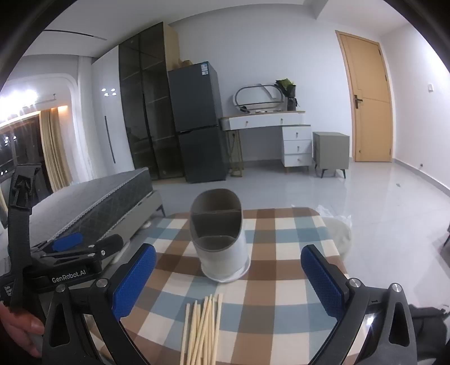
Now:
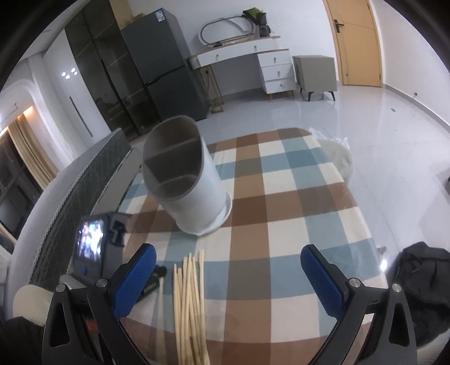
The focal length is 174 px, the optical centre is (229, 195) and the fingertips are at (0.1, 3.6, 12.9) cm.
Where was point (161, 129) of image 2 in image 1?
[208, 194]
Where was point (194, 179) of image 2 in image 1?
[232, 240]
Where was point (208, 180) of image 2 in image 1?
[240, 242]
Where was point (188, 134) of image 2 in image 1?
[231, 205]
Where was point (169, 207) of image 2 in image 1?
[204, 255]
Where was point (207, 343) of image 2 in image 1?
[216, 363]
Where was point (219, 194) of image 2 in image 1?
[243, 254]
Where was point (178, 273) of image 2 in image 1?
[197, 308]
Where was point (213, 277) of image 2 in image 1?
[228, 314]
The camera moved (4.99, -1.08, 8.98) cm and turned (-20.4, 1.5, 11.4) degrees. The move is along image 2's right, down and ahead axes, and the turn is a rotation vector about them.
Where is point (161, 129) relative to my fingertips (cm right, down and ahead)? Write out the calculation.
In image 1: (208, 194)
Lens distortion: too large to triangulate
Depth: about 26.4 cm
Right of the camera: about -11.6 cm
Down from the camera: about -11.1 cm
From the fingertips = (right, down, depth) - fingertips = (-11.6, -11.1, 26.4) - (0.1, 3.6, 12.9) = (-11.7, -14.7, 13.5) cm
Between the fingers? no
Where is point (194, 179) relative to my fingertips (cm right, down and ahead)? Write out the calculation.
In image 1: (232, 240)
Lens distortion: small
Corrected for the turn = (232, 240) rotated by (20.4, -1.5, -11.4) degrees = (230, 176)
Disparity in x = 230 - 194 = 36 px
Pixels from centre = 230 - 229 = 1 px
Depth = (focal length * move right - pixels from centre * move ahead) / disparity = (174 * 4.99 - 1 * 8.98) / 36 = (868.26 - 8.98) / 36 = 859.28 / 36 = 23.9 cm
Right of the camera = (x - centre x) * depth / focal length = (194 - 229) * 23.9 / 174 = -4.8 cm
Down from the camera = (y - centre y) * depth / focal length = (179 - 195) * 23.9 / 174 = -2.2 cm
From the fingertips = (right, down, depth) - fingertips = (-4.8, -2.2, 23.9) - (0.1, 3.6, 12.9) = (-4.9, -5.8, 11.0) cm
Between the fingers? no
